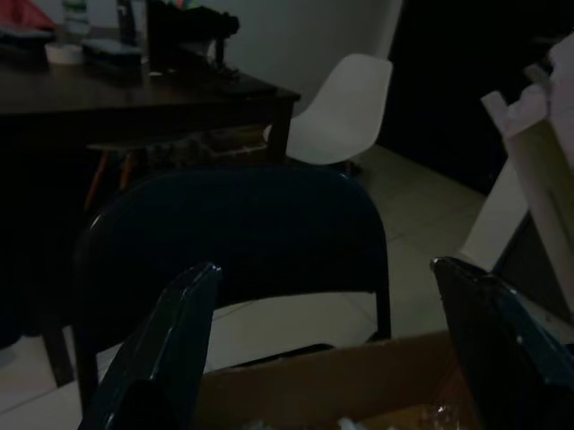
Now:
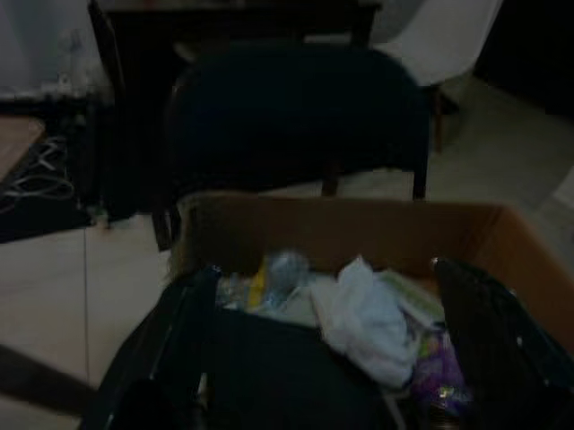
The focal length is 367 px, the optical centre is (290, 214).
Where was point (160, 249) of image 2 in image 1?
[59, 384]
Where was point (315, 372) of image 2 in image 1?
out of view
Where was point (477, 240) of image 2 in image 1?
[449, 361]
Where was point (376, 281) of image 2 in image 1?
out of view
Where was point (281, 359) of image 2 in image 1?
out of view
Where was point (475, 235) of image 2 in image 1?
[447, 357]
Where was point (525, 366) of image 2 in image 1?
on the gripper
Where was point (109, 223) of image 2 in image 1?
out of view
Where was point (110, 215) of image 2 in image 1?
out of view
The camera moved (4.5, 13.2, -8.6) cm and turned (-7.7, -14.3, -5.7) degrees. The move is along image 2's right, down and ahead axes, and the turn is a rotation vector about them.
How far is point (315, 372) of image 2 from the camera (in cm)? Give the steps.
In image 1: out of view, so can't triangulate
Depth ≈ 41.4 cm
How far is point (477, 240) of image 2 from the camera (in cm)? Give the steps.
In image 1: (449, 361)
Lens distortion: small
Corrected for the turn = (449, 361) rotated by (7.7, 14.3, 5.7) degrees = (546, 344)
Shift in y = 344 - 240 = 104 px
Pixels from centre = 344 - 214 = 130 px
Depth = (focal length × move down - pixels from centre × move ahead) / shift = (367 × 13.2 - 130 × (-8.6)) / 104 = (4844.4 - (-1118)) / 104 = 5962.4 / 104 = 57.3 cm
